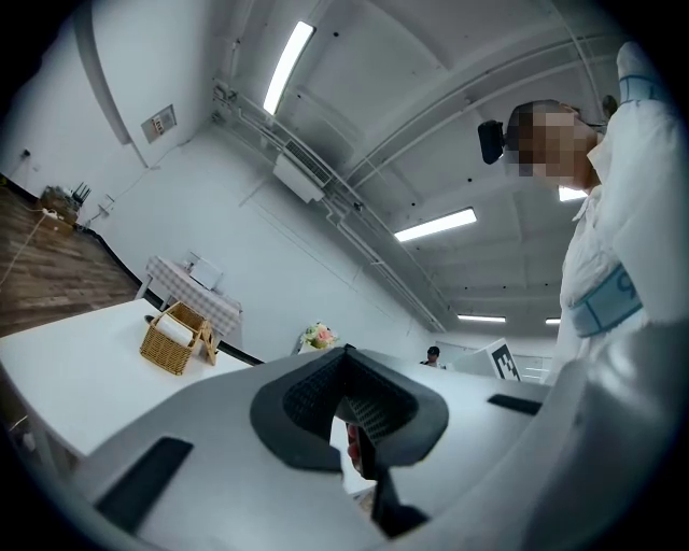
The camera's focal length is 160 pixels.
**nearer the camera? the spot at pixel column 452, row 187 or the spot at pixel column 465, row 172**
spot at pixel column 465, row 172

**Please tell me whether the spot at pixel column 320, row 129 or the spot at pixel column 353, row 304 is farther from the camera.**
spot at pixel column 353, row 304

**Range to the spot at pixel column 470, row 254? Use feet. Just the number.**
9.6

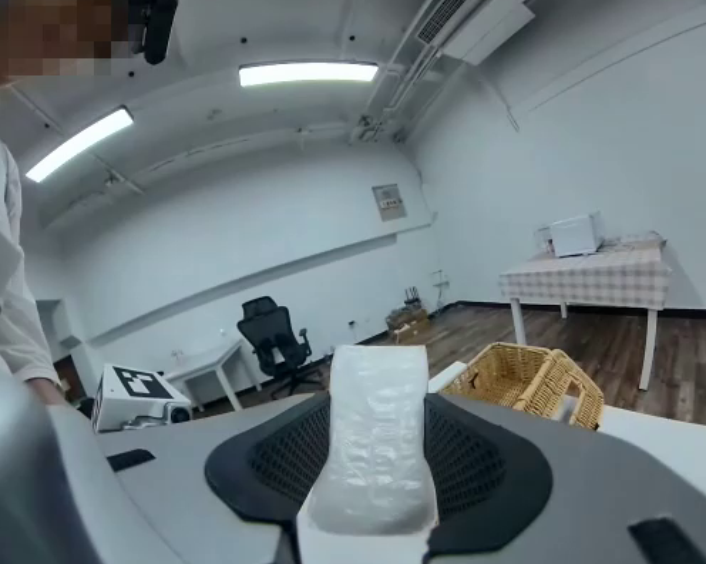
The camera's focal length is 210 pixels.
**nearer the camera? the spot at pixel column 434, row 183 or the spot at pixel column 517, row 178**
spot at pixel column 517, row 178

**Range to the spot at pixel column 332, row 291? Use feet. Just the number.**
9.4

